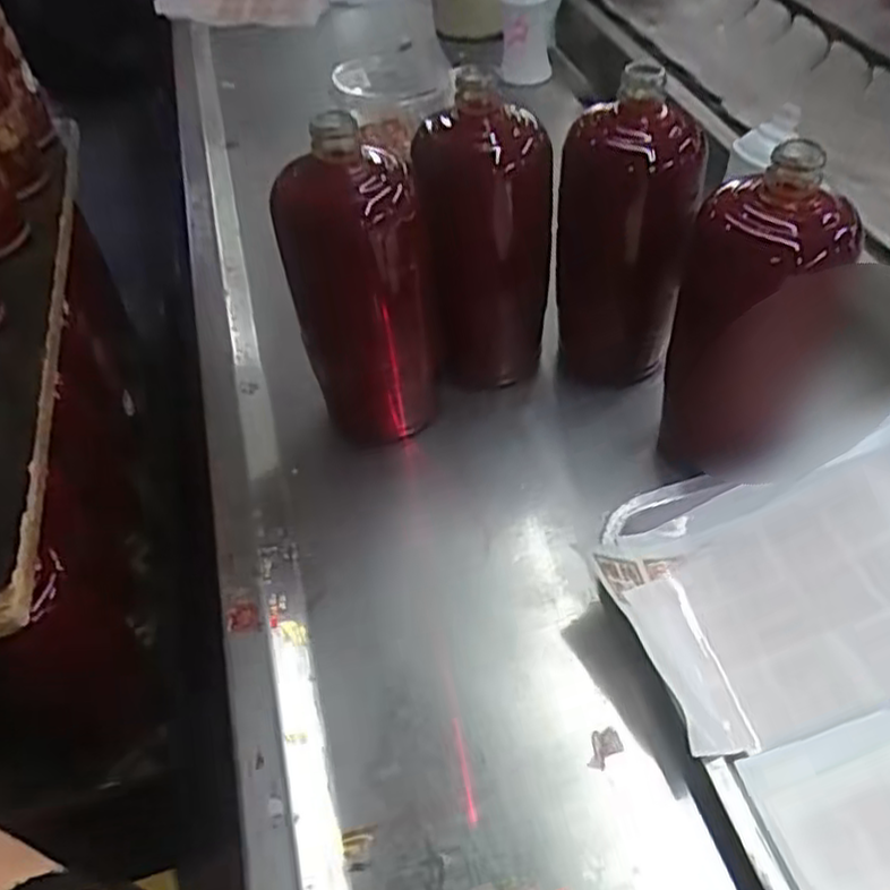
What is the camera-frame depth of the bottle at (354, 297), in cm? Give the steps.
Opposite edges: (320, 113), (403, 439)
Real span parallel to the image plane ≈ 20.2 cm
Apparent span = √((403 - 320)² + (439 - 113)²) = 336 px
Focal length ≈ 800 px
Depth = focal length × real span / apparent span = 800 × 20.2 / 336 = 48.1 cm
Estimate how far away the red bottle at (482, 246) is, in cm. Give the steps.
Opposite edges: (467, 65), (522, 381)
Real span parallel to the image plane ≈ 20.6 cm
Apparent span = √((522 - 467)² + (381 - 65)²) = 321 px
Depth = focal length × real span / apparent span = 800 × 20.6 / 321 = 51.3 cm
